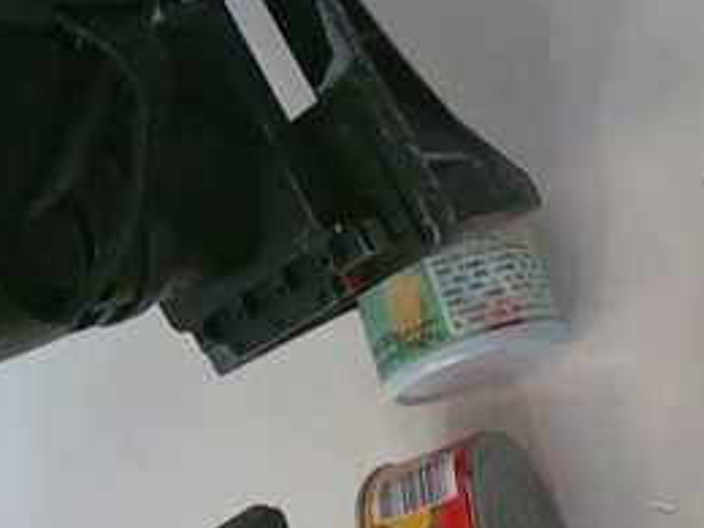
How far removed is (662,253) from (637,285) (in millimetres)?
14

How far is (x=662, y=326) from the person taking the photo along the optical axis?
359 millimetres

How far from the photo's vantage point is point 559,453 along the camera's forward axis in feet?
1.222

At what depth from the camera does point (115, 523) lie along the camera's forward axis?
482 millimetres

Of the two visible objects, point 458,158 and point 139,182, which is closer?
point 139,182

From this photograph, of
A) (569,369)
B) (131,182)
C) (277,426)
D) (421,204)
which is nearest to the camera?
(131,182)

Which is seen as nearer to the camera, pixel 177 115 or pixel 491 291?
pixel 177 115

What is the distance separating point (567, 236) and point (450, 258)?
0.066 m

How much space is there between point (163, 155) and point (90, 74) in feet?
0.197

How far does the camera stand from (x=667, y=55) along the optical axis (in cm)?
37.3

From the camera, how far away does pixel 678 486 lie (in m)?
0.347

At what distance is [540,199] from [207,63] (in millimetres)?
122

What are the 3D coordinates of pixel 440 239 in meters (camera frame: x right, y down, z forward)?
(0.024, -0.006, 0.287)

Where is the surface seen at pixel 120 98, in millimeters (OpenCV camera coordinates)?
(-44, -31, 225)

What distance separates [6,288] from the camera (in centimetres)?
24.4

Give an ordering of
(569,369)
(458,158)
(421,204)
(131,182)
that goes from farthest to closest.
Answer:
(569,369) → (458,158) → (421,204) → (131,182)

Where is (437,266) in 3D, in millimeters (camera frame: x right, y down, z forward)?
(27, 1, 338)

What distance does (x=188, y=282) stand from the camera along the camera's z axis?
0.295 m

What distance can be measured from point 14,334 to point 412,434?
0.622ft

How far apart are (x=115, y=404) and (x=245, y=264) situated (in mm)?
207

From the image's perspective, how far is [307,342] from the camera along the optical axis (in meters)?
0.439

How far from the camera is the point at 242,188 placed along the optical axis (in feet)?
0.962

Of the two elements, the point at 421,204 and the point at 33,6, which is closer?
the point at 33,6
